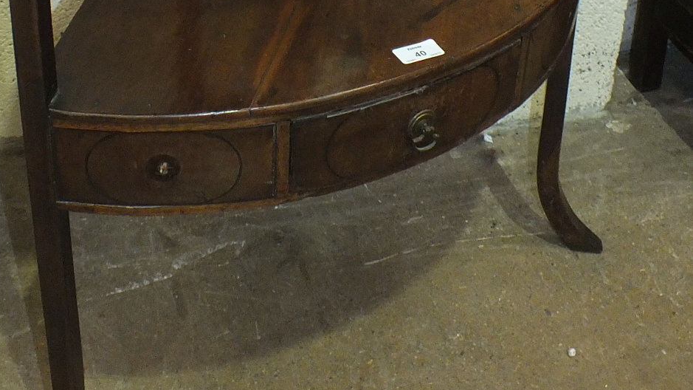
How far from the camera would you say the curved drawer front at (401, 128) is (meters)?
1.530 m
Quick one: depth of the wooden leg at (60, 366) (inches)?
63.9 in
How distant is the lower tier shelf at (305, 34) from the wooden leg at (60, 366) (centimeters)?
38.1 cm
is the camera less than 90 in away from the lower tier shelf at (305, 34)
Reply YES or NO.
YES
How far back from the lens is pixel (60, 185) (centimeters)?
150.6 cm
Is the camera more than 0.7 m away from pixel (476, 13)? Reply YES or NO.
YES
